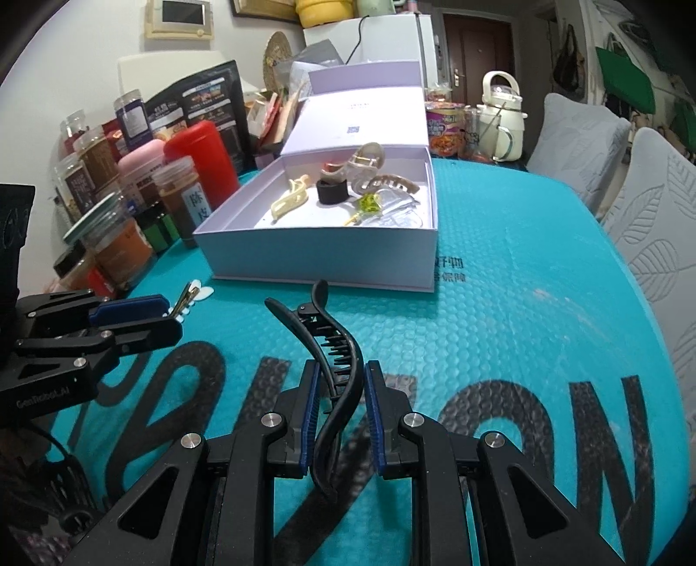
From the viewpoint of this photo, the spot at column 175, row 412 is 16.0cm away.
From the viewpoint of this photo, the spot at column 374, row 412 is 8.5cm away.
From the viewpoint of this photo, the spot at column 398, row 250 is 18.8cm away.
